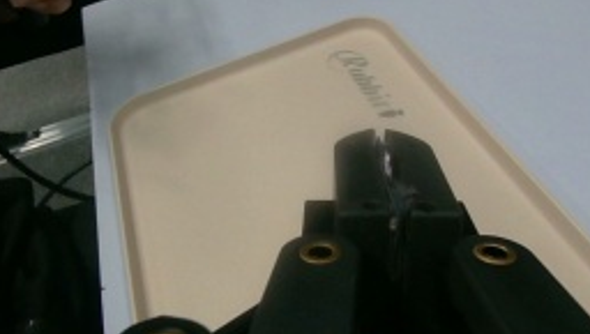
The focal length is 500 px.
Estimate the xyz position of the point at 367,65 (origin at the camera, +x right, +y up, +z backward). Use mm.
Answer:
(65, 90, -438)

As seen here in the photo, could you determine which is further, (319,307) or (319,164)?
(319,164)

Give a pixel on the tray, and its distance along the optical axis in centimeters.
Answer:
[222,187], 37.9 centimeters

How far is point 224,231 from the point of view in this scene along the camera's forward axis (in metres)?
0.353

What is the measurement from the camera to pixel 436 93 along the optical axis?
1.302ft

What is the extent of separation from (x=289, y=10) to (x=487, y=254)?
0.486 metres

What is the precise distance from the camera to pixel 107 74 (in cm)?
50.7

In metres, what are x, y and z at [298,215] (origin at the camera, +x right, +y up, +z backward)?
(0.003, -0.033, -0.349)

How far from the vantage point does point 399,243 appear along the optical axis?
0.081 meters

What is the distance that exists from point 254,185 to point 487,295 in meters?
0.316

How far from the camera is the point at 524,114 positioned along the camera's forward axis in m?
0.371

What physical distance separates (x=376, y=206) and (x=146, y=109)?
15.97 inches

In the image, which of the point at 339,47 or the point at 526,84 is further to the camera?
the point at 339,47

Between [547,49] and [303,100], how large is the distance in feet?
0.702

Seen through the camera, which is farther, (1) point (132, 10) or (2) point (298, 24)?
(1) point (132, 10)

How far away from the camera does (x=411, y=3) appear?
0.492 metres

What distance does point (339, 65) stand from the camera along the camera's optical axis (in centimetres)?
44.5

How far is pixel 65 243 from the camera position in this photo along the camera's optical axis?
1.425ft
